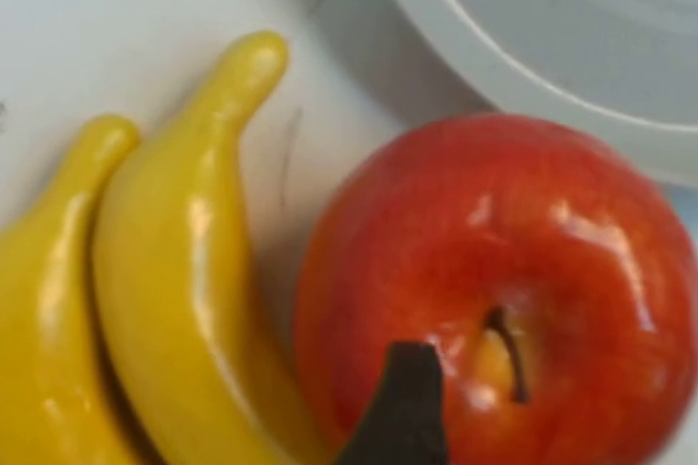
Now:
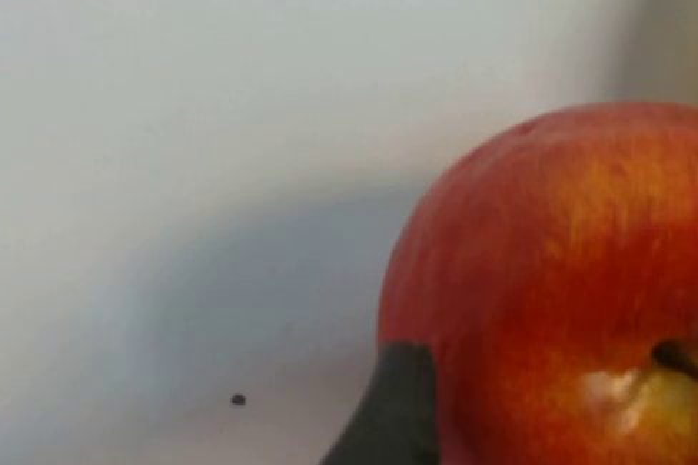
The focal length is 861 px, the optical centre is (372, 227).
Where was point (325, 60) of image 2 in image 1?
out of view
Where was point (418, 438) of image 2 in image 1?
on the gripper
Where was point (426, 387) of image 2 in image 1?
on the gripper
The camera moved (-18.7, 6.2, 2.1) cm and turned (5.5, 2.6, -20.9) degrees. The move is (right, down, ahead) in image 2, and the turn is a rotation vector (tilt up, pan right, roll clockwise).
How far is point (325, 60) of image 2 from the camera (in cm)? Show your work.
Match in image 1: out of view, so can't triangulate
Estimated depth ≈ 19.0 cm
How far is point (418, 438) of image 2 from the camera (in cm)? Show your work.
Match in image 1: it moves with the camera, so can't triangulate
Estimated depth ≈ 8.3 cm
